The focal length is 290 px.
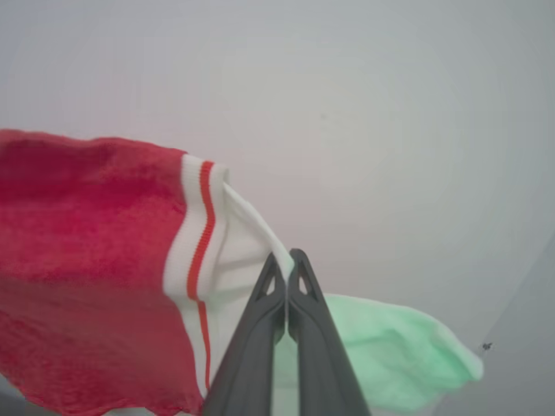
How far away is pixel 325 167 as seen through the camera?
0.264 metres

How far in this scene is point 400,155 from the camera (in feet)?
0.843

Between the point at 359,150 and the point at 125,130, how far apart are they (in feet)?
0.719

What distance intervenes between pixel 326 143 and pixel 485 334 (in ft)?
0.839

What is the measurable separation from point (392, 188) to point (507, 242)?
114mm

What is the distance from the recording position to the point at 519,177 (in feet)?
0.824

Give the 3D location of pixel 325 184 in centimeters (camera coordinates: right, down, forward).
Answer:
(4.4, -2.1, 26.7)

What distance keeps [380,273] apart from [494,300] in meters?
0.112

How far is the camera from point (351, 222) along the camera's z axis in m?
0.271

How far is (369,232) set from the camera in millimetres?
270

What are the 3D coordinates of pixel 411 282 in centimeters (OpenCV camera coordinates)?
(13.3, 7.4, 27.7)

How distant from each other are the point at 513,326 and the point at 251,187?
0.300m

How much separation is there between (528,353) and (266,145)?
355 mm

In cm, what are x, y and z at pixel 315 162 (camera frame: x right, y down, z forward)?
(3.4, -4.1, 26.5)

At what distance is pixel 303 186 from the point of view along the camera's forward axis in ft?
0.893

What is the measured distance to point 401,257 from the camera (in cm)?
27.1

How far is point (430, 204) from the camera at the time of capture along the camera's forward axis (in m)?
0.251

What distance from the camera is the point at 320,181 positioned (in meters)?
0.267
